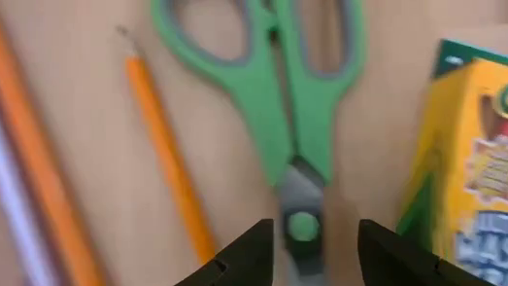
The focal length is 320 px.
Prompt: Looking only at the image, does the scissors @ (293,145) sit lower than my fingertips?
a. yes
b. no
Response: b

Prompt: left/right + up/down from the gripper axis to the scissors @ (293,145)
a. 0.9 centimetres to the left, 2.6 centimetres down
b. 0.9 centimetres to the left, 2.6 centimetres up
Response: b

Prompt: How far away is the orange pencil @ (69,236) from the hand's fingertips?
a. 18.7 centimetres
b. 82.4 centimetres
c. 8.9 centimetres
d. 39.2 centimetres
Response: c

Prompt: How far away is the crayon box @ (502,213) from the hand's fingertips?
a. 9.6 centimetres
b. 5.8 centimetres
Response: b

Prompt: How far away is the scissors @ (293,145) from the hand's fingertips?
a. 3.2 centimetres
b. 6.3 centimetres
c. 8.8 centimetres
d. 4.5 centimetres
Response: a

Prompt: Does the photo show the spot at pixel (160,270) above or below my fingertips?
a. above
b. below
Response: b

